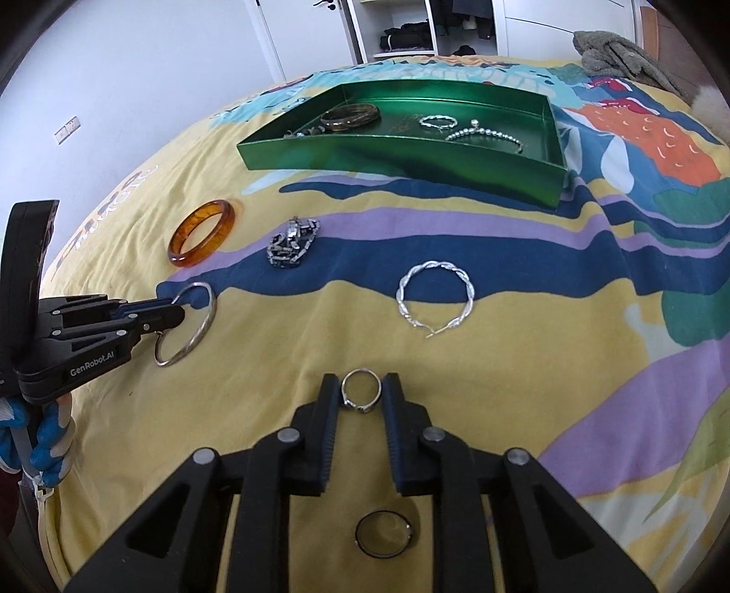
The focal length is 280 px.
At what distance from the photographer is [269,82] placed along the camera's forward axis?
1.788 meters

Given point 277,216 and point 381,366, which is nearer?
point 381,366

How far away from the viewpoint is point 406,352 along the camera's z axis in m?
0.119

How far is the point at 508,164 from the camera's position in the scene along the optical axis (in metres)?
0.140

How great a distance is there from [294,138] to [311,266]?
0.431 ft

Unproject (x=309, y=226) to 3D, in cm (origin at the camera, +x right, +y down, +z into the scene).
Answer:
(-3.3, -5.1, 17.1)

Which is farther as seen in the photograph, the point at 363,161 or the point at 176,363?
the point at 363,161

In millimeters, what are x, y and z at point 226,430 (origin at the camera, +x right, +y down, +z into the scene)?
(-64, 59, 114)

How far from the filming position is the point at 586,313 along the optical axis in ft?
0.336

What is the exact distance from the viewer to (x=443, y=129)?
0.227 m

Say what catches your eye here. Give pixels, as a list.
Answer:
- small silver ring [362,390]

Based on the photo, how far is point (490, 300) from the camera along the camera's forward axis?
0.123 meters

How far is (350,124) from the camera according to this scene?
260 mm

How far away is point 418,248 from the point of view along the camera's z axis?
0.149 m

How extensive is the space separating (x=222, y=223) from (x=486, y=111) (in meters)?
0.311

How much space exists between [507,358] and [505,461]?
0.174ft
